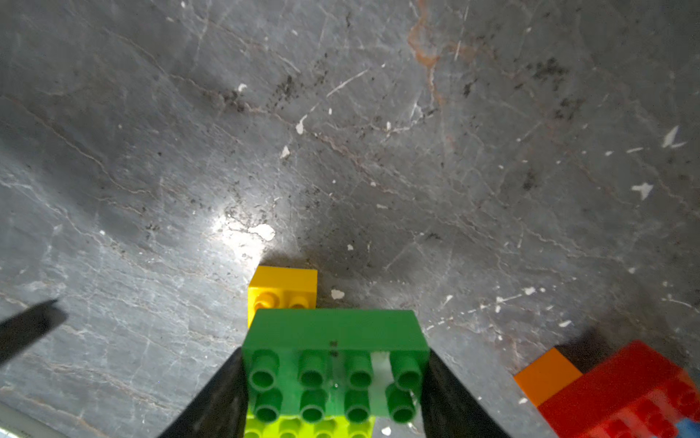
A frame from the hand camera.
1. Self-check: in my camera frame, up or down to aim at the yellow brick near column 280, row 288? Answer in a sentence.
Move up in the image.
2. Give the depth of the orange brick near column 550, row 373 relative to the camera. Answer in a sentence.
I'd say 15.1 cm.
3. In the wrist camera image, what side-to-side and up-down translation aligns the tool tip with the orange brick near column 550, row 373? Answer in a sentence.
13.0 cm right and 5.9 cm down should do it.
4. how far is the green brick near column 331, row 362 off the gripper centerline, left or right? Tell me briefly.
Looks like 0.3 cm left.
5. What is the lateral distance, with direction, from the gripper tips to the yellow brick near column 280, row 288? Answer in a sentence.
It's 2.7 cm left.
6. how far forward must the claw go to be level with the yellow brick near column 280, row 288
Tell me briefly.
Roughly 2.5 cm.
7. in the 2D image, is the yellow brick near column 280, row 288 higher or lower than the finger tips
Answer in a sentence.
In the 2D image, the yellow brick near column 280, row 288 appears higher than the finger tips.
